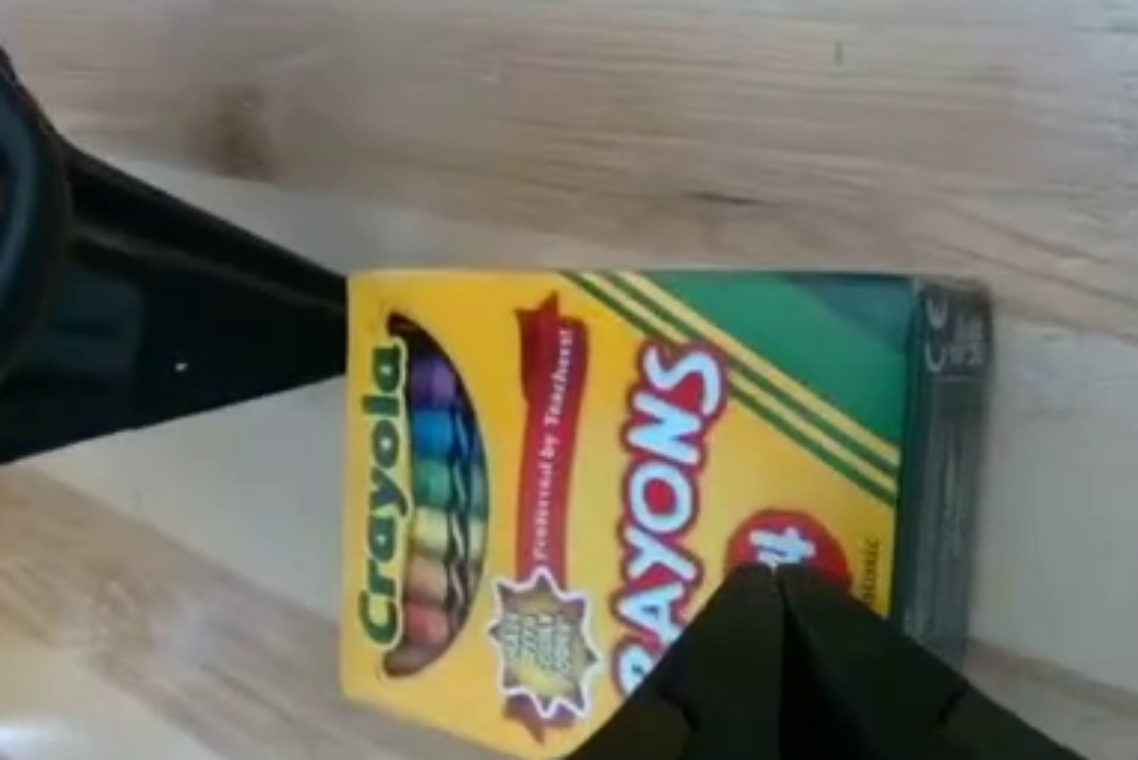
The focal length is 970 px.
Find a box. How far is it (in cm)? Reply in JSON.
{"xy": [633, 430], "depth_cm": 12.7}
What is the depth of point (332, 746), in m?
0.21
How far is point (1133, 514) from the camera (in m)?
0.12
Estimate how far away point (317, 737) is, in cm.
21.0
